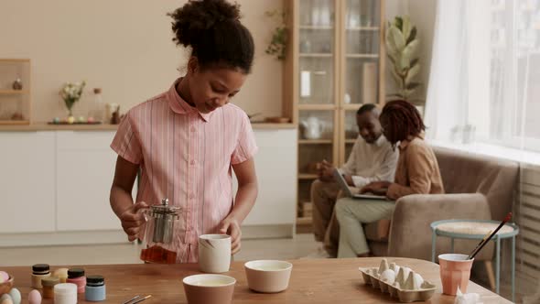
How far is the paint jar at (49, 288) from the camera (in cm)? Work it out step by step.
Endpoints: (51, 275), (51, 299)
True size ≈ 5.2 cm
Size in the image = 299 - 275 = 24 px
Focal length ≈ 1210 px
Distance from the camera = focal length * true size / size in the image = 1210 * 5.2 / 24 = 262.2 cm
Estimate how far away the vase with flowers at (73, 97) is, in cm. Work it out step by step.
Endpoints: (85, 81), (68, 116)
True size ≈ 25.0 cm
Size in the image = sqrt((85 - 68)^2 + (116 - 81)^2) = 39 px
Distance from the camera = focal length * true size / size in the image = 1210 * 25.0 / 39 = 775.6 cm
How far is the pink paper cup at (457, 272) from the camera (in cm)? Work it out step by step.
Endpoints: (454, 253), (454, 295)
True size ≈ 9.6 cm
Size in the image = 295 - 253 = 42 px
Distance from the camera = focal length * true size / size in the image = 1210 * 9.6 / 42 = 276.6 cm
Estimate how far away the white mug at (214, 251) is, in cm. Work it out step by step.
Endpoints: (214, 234), (214, 273)
True size ≈ 9.3 cm
Size in the image = 273 - 234 = 39 px
Distance from the camera = focal length * true size / size in the image = 1210 * 9.3 / 39 = 288.5 cm
